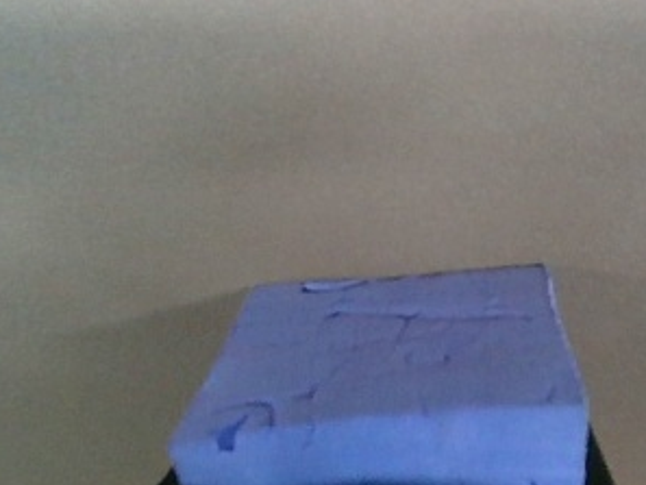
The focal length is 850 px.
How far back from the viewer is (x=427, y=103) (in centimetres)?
16.0

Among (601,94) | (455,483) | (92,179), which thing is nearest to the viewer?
(455,483)

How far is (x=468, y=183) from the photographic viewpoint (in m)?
0.17

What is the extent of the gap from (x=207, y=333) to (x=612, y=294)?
0.279 ft

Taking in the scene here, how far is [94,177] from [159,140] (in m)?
0.02

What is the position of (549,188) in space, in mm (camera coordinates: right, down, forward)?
(45, -11, 163)

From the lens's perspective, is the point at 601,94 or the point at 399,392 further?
the point at 601,94

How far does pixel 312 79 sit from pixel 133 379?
7.7 centimetres

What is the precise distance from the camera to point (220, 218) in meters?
0.17

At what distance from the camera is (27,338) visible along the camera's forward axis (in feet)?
0.62

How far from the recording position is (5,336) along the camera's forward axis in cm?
19.1

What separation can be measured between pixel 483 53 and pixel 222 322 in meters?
0.08

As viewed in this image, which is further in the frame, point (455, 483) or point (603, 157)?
point (603, 157)

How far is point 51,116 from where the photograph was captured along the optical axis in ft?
0.56

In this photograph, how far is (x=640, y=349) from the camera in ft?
0.57

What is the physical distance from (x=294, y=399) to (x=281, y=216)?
5.1cm

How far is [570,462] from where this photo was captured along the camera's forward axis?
0.12m

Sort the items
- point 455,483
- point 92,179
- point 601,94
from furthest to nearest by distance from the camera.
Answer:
point 92,179
point 601,94
point 455,483

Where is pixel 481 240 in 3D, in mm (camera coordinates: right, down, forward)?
(32, 0, 169)

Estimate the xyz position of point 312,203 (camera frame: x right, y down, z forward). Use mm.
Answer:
(-2, -8, 171)

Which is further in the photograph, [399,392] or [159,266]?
[159,266]

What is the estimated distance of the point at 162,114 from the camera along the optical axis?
0.17 metres

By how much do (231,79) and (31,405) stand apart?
0.09m
